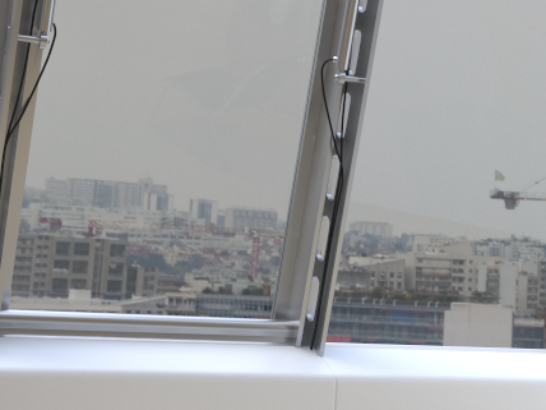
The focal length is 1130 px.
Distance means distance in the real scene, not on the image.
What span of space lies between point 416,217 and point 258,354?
42.4 inches

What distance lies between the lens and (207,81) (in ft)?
16.9

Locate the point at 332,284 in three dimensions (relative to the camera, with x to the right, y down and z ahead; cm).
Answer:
(27, 36, 523)

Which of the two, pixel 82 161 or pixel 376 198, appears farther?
pixel 376 198

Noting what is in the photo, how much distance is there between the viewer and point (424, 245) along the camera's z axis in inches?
224

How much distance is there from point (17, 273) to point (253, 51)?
4.73 feet

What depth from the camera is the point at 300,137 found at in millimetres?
5344

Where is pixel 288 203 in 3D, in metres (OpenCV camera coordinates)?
(0.08, -0.01, 5.42)

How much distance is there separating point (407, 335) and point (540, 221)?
2.99 ft

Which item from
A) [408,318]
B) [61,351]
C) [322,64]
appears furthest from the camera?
[408,318]

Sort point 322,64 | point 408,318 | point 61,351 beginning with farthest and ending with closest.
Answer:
point 408,318, point 322,64, point 61,351

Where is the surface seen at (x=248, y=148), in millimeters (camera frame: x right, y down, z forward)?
(-115, -263, 5281)

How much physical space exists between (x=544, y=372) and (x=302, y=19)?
2083 mm

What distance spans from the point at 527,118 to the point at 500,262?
0.76 meters

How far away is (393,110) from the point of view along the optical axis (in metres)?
5.46

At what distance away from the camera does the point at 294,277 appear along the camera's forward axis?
17.9ft

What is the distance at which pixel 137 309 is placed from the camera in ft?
17.5

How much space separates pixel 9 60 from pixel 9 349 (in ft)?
3.96

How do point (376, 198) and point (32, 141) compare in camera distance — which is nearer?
point (32, 141)

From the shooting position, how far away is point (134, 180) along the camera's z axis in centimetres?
516

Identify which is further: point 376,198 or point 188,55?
point 376,198

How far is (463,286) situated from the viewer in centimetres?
583

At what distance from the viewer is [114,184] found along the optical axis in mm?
5134
